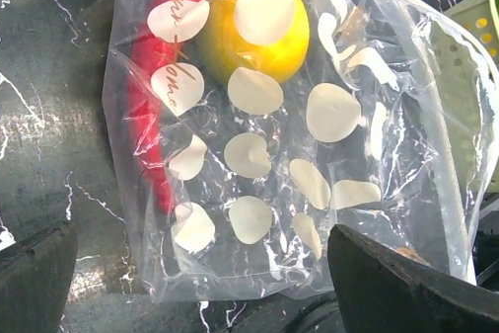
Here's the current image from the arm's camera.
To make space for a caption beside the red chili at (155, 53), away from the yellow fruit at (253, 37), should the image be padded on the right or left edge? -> Left
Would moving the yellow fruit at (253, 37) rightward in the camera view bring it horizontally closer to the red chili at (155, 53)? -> No
